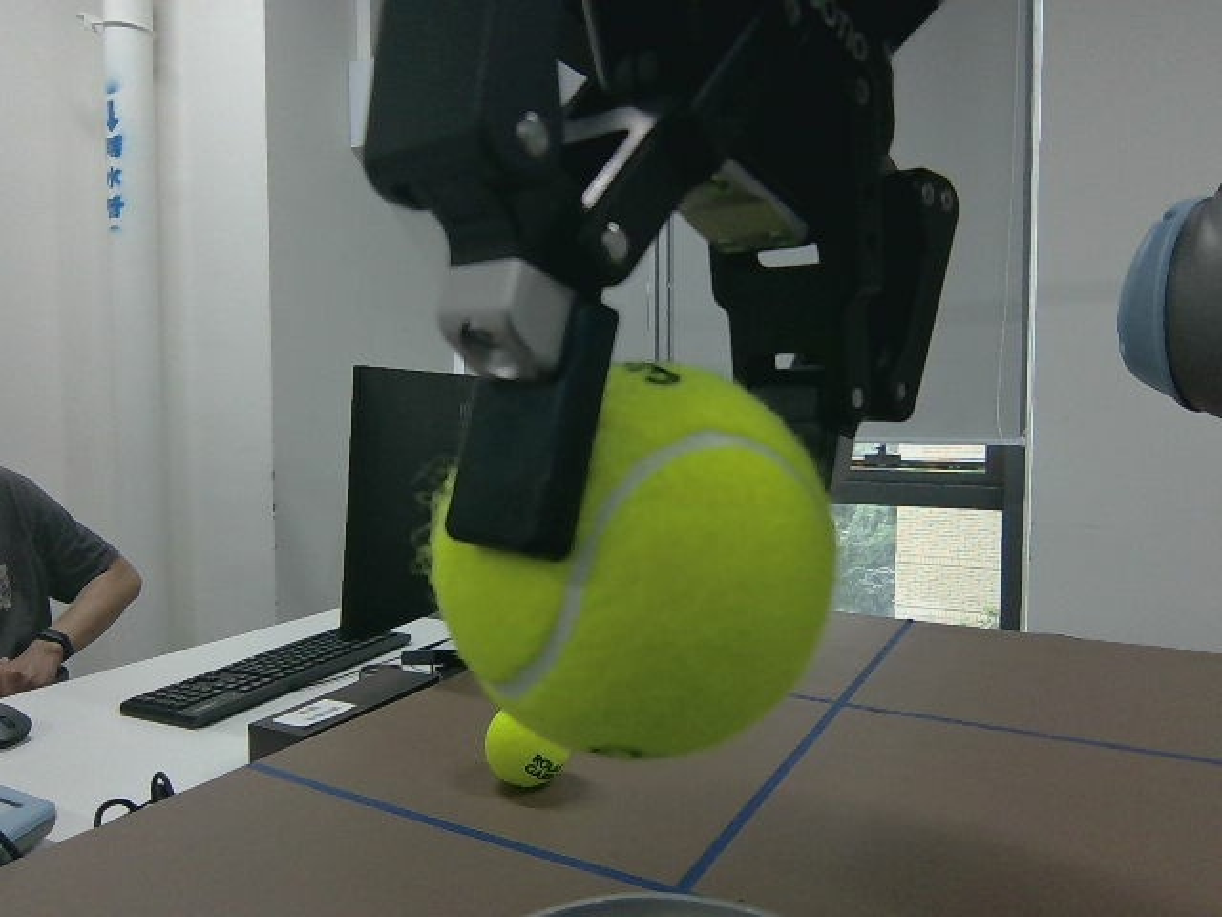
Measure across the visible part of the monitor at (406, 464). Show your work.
Physical size: about 31.7 cm
Edges: (392, 627), (414, 372)
Size in pixels = sqrt((414 - 392)^2 + (627 - 372)^2) = 256 px
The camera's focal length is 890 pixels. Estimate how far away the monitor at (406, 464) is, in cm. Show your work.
Distance = focal length * physical size / size in pixels = 890 * 31.7 / 256 = 110.2 cm
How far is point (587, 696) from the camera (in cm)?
13.3
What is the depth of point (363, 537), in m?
1.021
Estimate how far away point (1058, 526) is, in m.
2.244
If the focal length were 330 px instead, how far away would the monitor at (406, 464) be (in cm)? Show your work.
Distance = focal length * physical size / size in pixels = 330 * 31.7 / 256 = 40.9 cm
